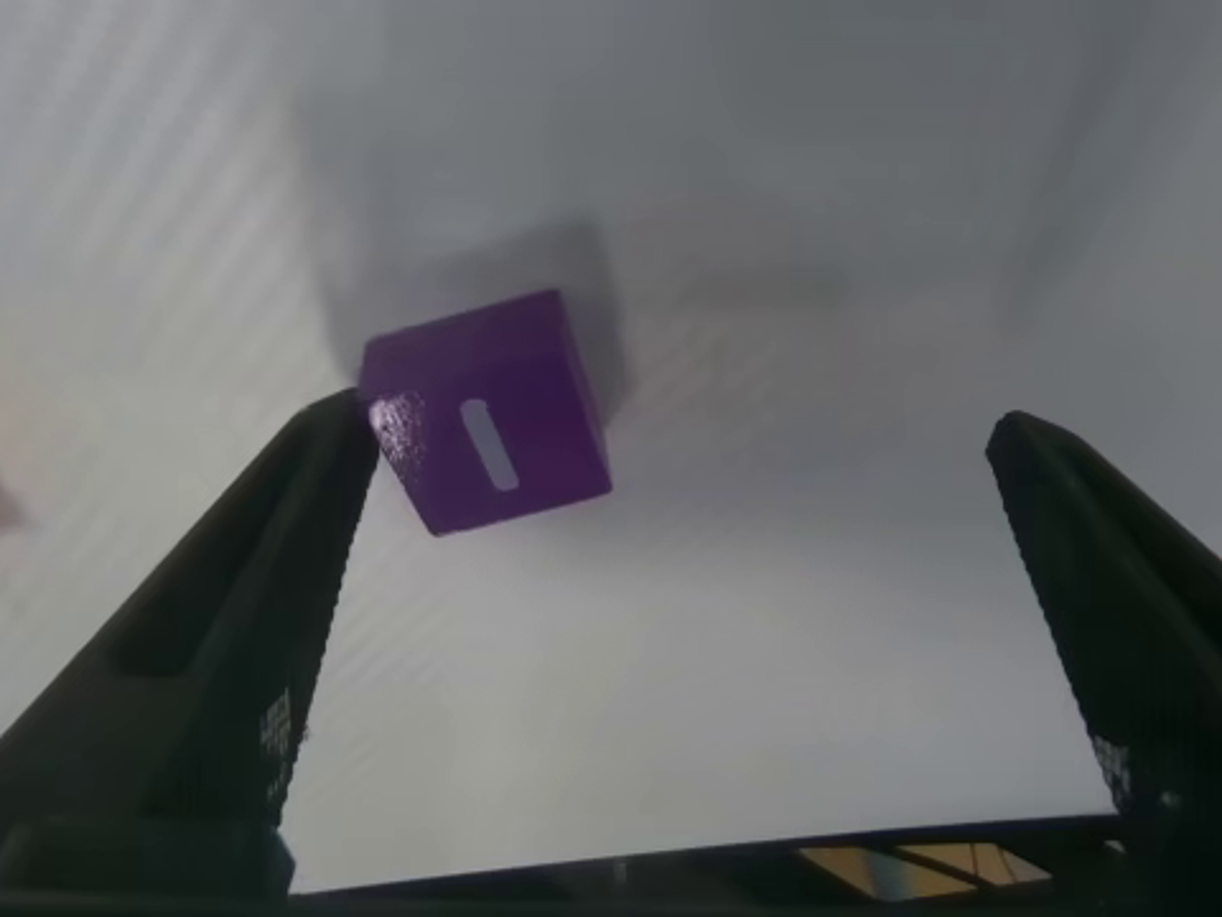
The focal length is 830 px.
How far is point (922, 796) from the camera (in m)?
0.24
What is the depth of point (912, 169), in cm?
11.4
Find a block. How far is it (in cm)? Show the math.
Pixel: (482, 408)
Endpoints: (383, 444), (590, 388)
Span in the image = sqrt((590 - 383)^2 + (444 - 388)^2) = 214 px
Real span ≈ 3.0 cm
Distance = focal length * real span / span in the image = 830 * 3.0 / 214 = 11.6 cm
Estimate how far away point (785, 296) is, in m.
0.12
